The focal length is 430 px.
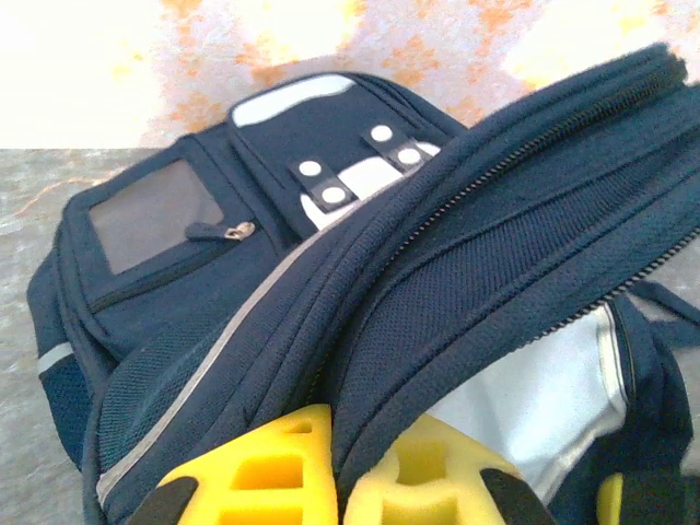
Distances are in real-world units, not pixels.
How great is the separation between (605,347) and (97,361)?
29.7 centimetres

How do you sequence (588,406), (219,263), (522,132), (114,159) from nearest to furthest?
(522,132) < (588,406) < (219,263) < (114,159)

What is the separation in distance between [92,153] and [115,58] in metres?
0.11

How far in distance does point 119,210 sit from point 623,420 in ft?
1.17

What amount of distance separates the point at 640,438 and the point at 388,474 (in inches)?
9.72

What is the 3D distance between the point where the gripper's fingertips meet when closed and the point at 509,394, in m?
0.18

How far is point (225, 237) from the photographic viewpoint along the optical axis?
301mm

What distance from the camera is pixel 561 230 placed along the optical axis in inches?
2.79

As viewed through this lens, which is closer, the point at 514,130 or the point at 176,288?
the point at 514,130

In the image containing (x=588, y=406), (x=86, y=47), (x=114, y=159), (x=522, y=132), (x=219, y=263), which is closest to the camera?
(x=522, y=132)

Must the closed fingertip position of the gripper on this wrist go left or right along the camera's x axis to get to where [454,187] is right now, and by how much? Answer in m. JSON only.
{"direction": "right", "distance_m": 0.019}

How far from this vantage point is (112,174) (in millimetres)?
433

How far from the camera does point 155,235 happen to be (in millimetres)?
305

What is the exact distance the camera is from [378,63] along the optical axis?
0.43m

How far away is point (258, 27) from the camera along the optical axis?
38.8 cm

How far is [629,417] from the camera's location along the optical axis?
0.24 meters

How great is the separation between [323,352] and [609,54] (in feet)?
1.72

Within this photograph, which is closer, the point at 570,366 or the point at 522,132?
the point at 522,132

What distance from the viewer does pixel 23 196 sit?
1.327 feet

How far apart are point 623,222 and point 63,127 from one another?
0.51 metres

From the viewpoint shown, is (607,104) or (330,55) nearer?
(607,104)

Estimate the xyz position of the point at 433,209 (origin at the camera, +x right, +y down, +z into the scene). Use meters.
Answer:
(0.017, -0.010, 0.080)

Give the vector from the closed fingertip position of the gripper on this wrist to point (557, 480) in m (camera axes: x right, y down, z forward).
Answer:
(0.114, 0.083, 0.138)

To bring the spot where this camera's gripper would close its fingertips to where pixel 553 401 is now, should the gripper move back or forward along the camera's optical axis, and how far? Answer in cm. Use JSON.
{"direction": "forward", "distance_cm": 15.0}

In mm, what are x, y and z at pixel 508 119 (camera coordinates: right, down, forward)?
(31, -27, 80)

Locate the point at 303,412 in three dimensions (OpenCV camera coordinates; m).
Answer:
(-0.008, 0.029, 0.083)

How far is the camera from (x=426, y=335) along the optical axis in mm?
70
